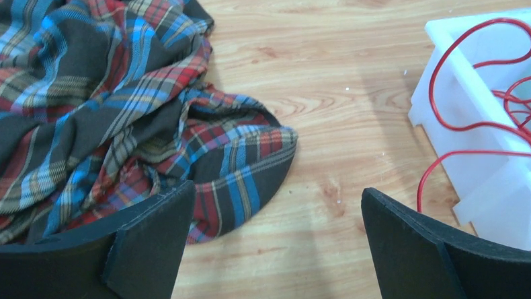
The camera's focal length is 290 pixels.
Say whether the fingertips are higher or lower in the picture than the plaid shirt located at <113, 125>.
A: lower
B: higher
A
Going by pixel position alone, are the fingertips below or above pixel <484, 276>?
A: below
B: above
B
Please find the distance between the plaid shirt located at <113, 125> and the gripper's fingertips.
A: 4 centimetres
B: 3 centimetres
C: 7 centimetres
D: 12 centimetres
D
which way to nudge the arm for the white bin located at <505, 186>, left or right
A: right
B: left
A
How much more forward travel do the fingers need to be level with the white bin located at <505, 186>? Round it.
1 centimetre
